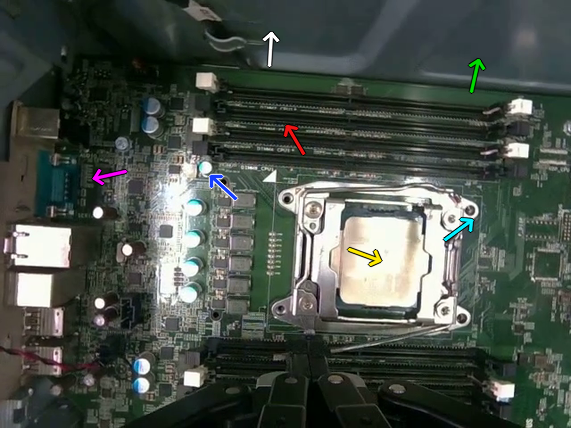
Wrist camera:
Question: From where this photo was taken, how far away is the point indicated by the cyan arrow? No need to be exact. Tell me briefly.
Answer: 18 centimeters or so.

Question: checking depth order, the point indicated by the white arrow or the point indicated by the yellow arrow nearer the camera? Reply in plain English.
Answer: The point indicated by the white arrow, by the look of it.

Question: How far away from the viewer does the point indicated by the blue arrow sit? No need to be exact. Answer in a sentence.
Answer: It's about 18 centimeters away.

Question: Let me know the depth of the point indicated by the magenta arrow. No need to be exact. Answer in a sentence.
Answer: It's about 17 centimeters away.

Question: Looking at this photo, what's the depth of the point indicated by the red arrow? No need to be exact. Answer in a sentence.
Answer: It's 18 centimeters away.

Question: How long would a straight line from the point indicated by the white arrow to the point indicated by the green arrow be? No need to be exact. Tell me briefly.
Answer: Straight line: 9 centimeters.

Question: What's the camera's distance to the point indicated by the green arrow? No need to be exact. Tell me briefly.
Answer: About 16 centimeters.

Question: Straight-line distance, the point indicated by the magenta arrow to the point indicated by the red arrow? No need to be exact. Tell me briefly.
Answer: Straight line: 10 centimeters.

